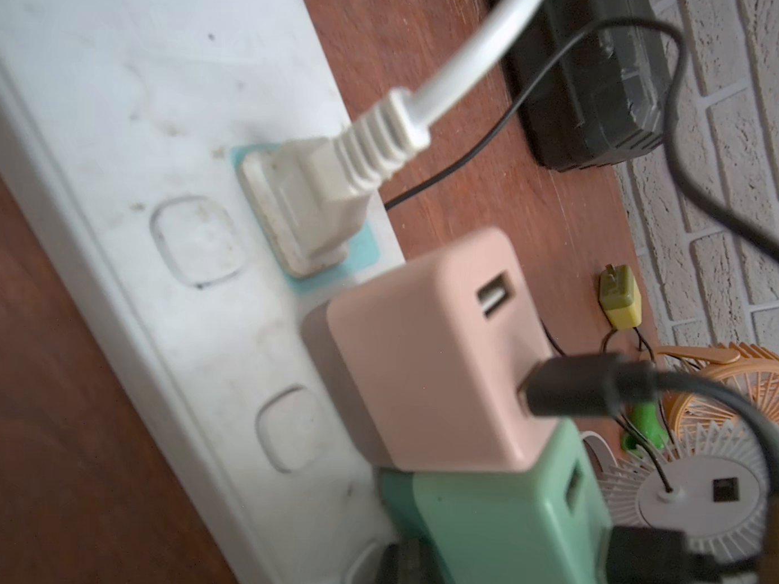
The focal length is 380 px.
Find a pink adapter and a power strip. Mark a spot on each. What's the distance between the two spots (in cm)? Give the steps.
Pink adapter: at (439, 338), depth ~ 7.2 cm
Power strip: at (113, 93), depth ~ 7.0 cm
Offset across the image ~ 7.5 cm
Depth offset = 7.2 - 7.0 = 0.2 cm
Straight-line distance = sqrt(offset across the image**2 + depth offset**2) = sqrt(7.5**2 + 0.2**2) = 7.5 cm
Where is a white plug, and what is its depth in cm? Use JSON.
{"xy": [312, 184], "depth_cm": 8.2}
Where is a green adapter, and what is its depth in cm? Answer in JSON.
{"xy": [548, 532], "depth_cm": 7.7}
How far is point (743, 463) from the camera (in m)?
0.20
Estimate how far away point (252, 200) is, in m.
0.09
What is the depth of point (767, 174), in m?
0.48
